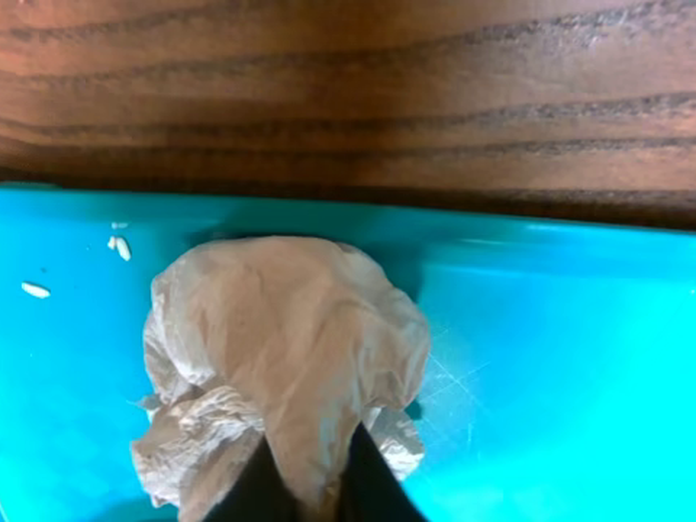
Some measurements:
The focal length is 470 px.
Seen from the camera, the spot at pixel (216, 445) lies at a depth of 3.7 inches.
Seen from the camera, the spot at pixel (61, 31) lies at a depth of 3.4 inches.
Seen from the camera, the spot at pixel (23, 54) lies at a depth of 3.5 inches.
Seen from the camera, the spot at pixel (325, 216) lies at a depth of 3.5 inches.
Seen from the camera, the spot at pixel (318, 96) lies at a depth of 3.4 inches.
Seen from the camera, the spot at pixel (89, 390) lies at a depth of 5.0 inches.
